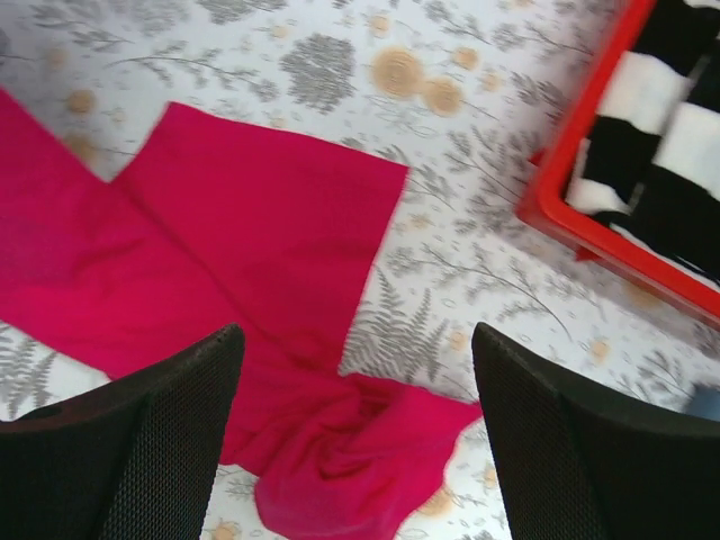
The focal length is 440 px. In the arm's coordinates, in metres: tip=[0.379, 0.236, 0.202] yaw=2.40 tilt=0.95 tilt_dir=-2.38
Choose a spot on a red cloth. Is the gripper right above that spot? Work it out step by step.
Red cloth: pixel (251, 225)
Where the gripper would land: (339, 319)
Gap right in the image: about -0.066 m
Gap up in the image: about 0.070 m
Image right, in the arm's axes = (cos(yaw), sin(yaw)) = (cos(2.40), sin(2.40)) = (-0.737, 0.675)
Image up, in the arm's axes = (-sin(yaw), cos(yaw)) = (-0.675, -0.737)
Move = gap right * image right + gap up * image up = -0.066 * (-0.737, 0.675) + 0.070 * (-0.675, -0.737) = (0.001, -0.096) m
Goal = tip + move = (0.379, 0.236) + (0.001, -0.096) = (0.380, 0.140) m
Distance to move = sqrt(0.001^2 + (-0.096)^2) = 0.096 m
Lined up (within 0.02 m)? 0.096 >= 0.02, so no
